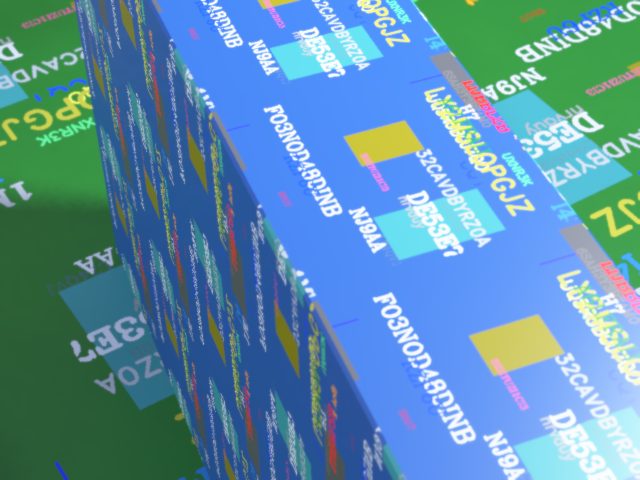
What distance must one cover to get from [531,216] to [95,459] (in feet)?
0.83

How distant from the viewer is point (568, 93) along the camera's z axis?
64.4 cm

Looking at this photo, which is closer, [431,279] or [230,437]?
[431,279]

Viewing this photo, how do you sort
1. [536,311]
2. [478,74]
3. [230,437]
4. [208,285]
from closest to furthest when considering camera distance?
1. [536,311]
2. [208,285]
3. [230,437]
4. [478,74]

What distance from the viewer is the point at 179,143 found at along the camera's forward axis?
0.37 m

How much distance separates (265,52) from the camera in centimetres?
33.9

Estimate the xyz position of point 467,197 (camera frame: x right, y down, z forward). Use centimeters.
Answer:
(3.1, -0.9, 30.0)

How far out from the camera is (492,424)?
10.09 inches

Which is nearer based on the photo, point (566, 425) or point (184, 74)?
point (566, 425)

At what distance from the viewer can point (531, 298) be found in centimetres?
27.9

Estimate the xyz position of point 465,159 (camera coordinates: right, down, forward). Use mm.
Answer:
(32, -18, 309)

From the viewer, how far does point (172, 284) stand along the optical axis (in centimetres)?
45.1

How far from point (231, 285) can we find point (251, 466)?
0.07m

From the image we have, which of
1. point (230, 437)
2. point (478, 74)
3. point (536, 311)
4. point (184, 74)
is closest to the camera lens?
point (536, 311)

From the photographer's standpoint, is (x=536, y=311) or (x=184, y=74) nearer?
(x=536, y=311)

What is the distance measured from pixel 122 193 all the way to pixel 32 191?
0.11m

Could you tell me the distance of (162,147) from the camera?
1.302ft

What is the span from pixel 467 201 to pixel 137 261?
0.24m

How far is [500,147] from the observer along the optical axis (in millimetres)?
312

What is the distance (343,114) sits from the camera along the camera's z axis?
0.32 m

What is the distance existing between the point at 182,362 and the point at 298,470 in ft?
0.49

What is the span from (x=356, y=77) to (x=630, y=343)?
0.10 m

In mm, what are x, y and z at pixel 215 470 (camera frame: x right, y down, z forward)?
(-35, 77, 473)
